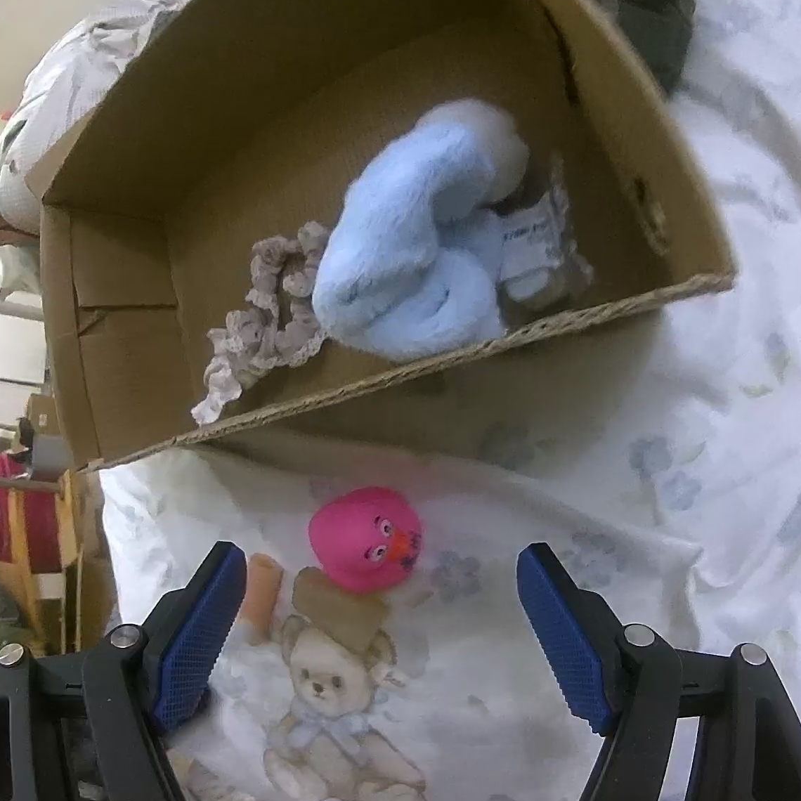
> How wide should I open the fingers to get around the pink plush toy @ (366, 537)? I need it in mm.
Approximately 43 millimetres.
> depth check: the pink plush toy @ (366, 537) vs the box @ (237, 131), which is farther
The box.
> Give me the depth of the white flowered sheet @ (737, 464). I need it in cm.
Approximately 11.6 centimetres.
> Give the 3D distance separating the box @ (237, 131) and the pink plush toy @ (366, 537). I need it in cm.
Approximately 24.5 centimetres.
